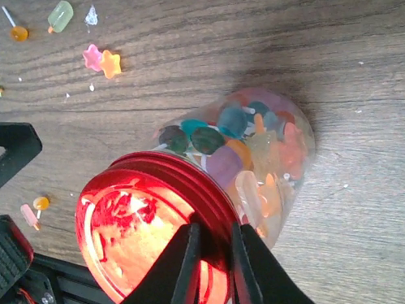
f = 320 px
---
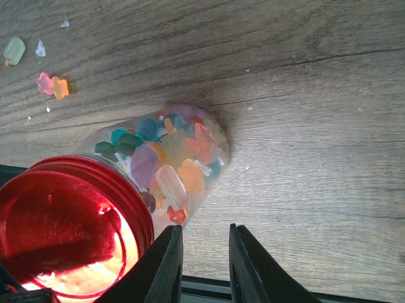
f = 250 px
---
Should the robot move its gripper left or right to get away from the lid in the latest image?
Right.

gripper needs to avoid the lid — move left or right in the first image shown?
Right.

